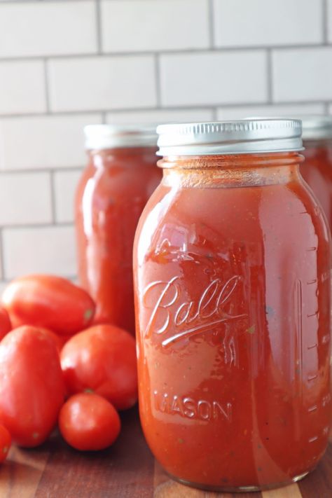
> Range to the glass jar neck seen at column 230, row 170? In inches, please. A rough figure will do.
25 inches
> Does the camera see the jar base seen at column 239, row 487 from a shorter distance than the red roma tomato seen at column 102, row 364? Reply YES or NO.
YES
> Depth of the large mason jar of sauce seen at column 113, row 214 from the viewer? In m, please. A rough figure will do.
0.83 meters
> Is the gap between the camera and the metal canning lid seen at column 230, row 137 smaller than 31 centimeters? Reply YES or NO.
NO
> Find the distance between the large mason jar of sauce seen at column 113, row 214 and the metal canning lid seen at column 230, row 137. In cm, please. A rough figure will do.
22 centimeters
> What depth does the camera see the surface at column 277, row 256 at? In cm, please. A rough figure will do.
63 centimeters
